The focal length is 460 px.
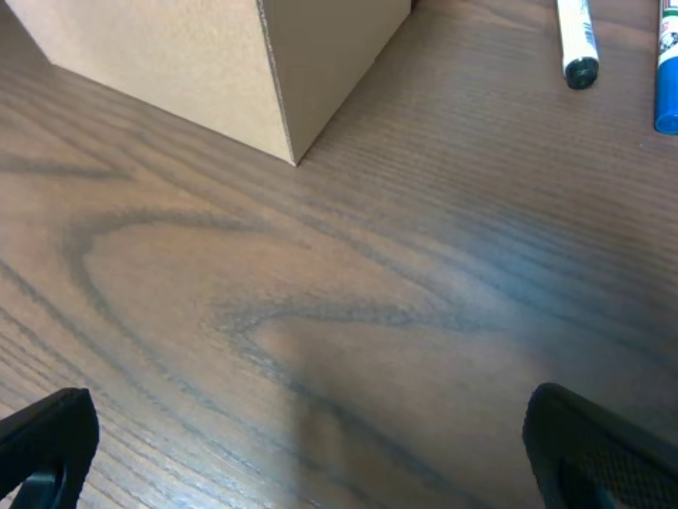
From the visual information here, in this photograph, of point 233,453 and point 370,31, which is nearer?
point 233,453

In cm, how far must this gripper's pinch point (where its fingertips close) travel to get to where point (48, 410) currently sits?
4.8

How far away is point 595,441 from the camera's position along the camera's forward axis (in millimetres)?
76

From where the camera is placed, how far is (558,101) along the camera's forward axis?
24.5cm

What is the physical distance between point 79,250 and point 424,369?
17.1 centimetres

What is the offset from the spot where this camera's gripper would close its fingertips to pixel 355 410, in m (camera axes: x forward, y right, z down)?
(0.083, 0.013, 0.026)

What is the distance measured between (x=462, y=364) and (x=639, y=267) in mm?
87

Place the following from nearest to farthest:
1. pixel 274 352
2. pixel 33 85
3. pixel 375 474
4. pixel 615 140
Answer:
pixel 375 474
pixel 274 352
pixel 615 140
pixel 33 85

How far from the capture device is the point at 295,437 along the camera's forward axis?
17.4cm

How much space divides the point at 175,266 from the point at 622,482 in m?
0.19

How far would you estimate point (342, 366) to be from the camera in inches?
7.31

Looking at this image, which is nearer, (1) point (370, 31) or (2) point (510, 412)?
(2) point (510, 412)

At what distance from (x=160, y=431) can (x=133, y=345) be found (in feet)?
0.13

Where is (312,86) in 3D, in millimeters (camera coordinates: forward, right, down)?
(214, -13, -79)

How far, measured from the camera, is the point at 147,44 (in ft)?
0.71

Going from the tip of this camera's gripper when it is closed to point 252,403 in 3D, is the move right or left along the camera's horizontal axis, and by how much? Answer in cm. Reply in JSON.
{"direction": "left", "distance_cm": 2.7}

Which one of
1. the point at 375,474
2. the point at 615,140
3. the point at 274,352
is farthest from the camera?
the point at 615,140

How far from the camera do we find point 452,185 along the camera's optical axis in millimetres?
224

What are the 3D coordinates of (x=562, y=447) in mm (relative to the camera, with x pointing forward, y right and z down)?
(84, 39, 34)

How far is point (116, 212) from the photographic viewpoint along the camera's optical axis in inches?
8.92

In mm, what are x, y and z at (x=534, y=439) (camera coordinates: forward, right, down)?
(94, 39, 37)

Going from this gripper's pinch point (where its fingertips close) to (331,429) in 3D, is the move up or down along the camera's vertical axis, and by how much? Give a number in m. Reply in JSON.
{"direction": "down", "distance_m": 0.032}

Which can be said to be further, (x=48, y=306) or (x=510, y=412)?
(x=48, y=306)

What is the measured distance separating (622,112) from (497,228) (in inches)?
3.81

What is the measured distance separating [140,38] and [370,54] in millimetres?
120

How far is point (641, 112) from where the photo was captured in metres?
0.24

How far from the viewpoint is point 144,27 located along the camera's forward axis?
206mm
